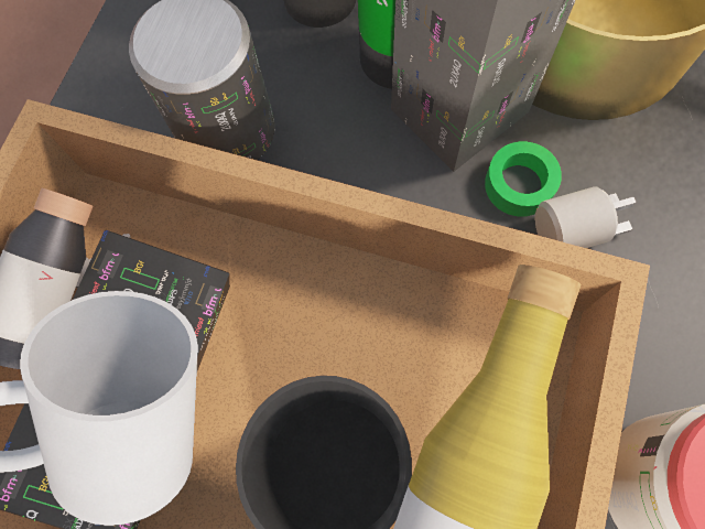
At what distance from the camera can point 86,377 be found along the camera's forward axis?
341 mm

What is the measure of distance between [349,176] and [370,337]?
12.3cm

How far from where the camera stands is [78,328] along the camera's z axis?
314 millimetres

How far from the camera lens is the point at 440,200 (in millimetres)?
462

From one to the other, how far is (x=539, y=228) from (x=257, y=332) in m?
0.208

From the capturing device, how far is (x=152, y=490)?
1.031 feet

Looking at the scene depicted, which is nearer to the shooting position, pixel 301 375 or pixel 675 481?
pixel 675 481

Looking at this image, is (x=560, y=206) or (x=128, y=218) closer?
(x=560, y=206)

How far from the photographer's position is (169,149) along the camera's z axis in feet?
1.303

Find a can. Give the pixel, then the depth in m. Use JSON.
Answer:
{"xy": [204, 75], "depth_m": 0.372}

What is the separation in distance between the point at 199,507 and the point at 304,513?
0.066m

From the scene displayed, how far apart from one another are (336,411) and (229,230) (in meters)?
0.150

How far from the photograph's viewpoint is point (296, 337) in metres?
0.429

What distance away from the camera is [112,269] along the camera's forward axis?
39.3cm

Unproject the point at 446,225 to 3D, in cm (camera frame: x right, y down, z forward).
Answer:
(5.6, -2.3, 37.5)

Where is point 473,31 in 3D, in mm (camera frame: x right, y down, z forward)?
(63, -122, 332)

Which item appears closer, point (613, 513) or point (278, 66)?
point (613, 513)

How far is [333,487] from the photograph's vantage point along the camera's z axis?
394 millimetres

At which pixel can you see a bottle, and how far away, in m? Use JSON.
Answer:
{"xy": [497, 421], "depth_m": 0.277}
